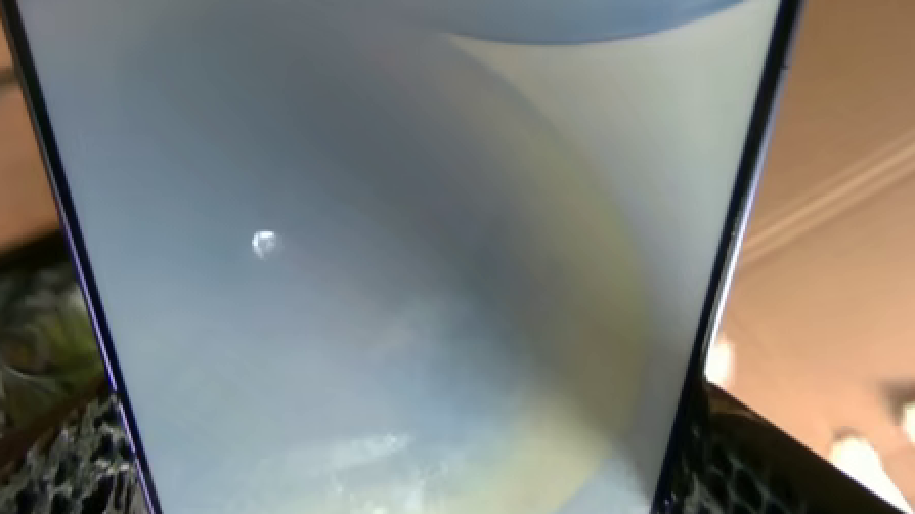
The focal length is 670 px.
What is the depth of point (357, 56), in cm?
6.4
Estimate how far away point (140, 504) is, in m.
0.090
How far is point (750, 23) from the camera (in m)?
0.061
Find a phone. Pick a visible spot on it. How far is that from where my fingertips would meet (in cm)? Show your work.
Where the fingertips would meet: pixel (410, 408), depth ≈ 9.5 cm
Phone: pixel (400, 25), depth ≈ 6.3 cm
Forward = object depth - fingertip depth = 6.3 - 9.5 = -3.2 cm
Right of the fingertips ≈ -0.1 cm
Down from the fingertips ≈ -4.8 cm
Total distance = √(forward² + right² + down²) = √((-3.2)² + (-0.1)² + (-4.8)²) = 5.8 cm
